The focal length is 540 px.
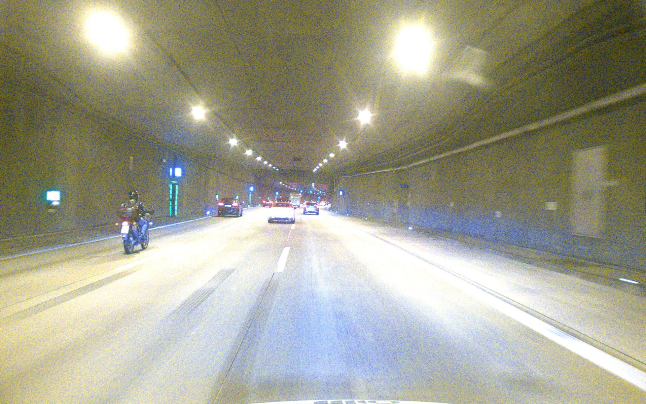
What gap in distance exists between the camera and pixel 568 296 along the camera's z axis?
926 cm

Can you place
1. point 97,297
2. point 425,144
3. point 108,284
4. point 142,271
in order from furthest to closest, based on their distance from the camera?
1. point 425,144
2. point 142,271
3. point 108,284
4. point 97,297

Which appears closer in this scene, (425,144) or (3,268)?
(3,268)

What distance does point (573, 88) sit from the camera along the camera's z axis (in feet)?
46.5

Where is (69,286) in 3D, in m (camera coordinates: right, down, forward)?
(-4.62, 1.49, 9.69)

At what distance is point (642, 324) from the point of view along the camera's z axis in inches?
280

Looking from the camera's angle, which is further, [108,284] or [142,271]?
[142,271]

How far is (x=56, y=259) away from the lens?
1406cm

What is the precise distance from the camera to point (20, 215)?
17632 millimetres

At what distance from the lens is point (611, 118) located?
1236cm

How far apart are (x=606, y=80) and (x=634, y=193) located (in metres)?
2.81

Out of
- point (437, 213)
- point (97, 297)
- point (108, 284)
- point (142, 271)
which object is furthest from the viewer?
point (437, 213)

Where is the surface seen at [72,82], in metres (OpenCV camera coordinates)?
(-9.18, -3.97, 19.47)

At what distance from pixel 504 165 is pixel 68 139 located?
16.4 m

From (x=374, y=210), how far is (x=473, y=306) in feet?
140

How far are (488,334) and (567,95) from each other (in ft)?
33.1

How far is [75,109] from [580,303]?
1977 centimetres

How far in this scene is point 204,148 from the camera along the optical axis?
4381 cm

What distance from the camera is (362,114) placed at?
2132cm

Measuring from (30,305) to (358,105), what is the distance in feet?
50.8

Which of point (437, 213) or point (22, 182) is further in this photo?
point (437, 213)

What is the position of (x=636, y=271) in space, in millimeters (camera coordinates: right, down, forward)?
(6354, 1424, 11216)

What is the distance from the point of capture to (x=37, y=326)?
6707 mm
